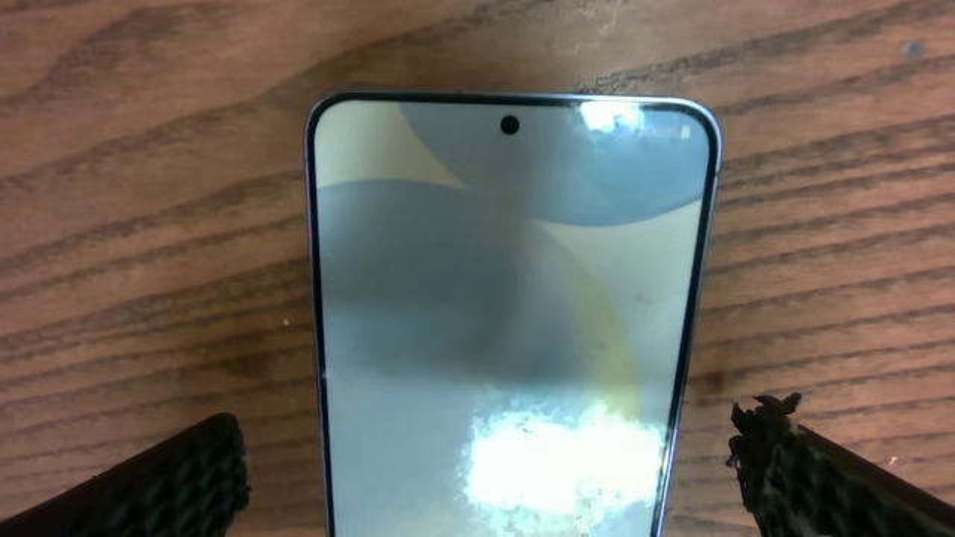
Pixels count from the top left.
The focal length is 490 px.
remaining stroke from the gripper tips to the phone (m) = 0.012
finger alignment to the phone (m) = right by 0.007; up by 0.028
